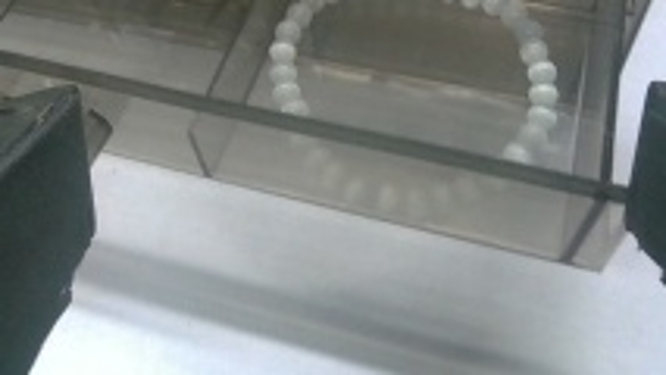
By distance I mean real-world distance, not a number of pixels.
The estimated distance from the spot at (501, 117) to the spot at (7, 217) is 13.6cm.
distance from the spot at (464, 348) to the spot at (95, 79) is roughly 9.9cm
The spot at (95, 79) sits 12.4cm from the camera.
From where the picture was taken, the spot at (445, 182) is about 11.5cm away.
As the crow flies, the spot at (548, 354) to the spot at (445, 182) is 6.3cm.
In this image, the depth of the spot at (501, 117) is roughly 18.1cm.
